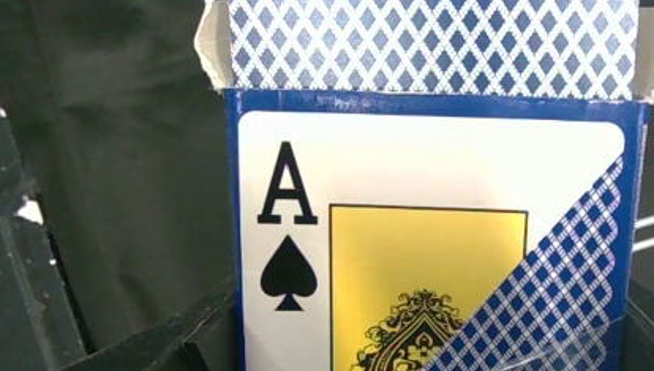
Distance of the spot at pixel <345, 286> from the lens? Tell me briefly. -> Depth: 11.1 cm.
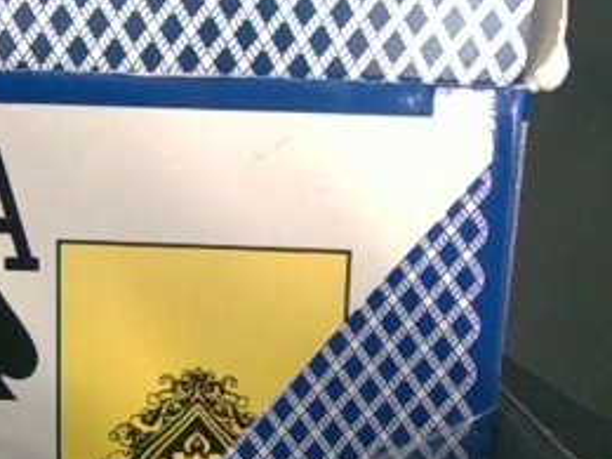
Distance of the spot at pixel <304, 224> from the lens? Tell me briefly. -> Depth: 10.7 cm.
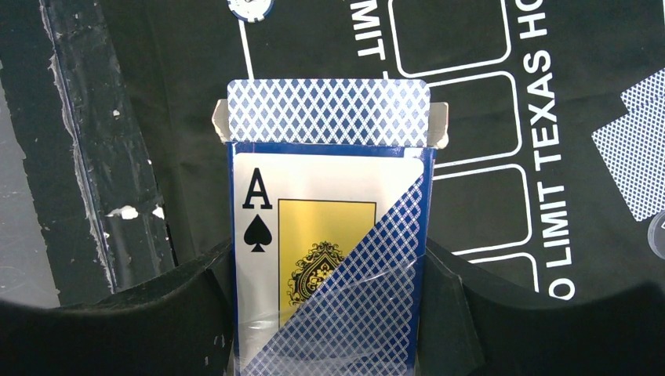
Distance of the spot at pixel <542, 113> from the lens? Tell me briefly. -> Depth: 28.4 cm.
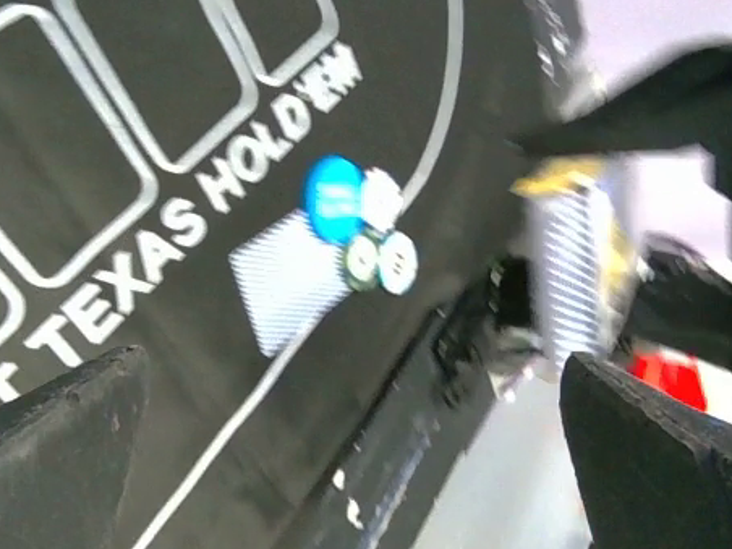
Distance of the spot at pixel <83, 225> from the lens? Tell me briefly. -> Depth: 29.0 cm.
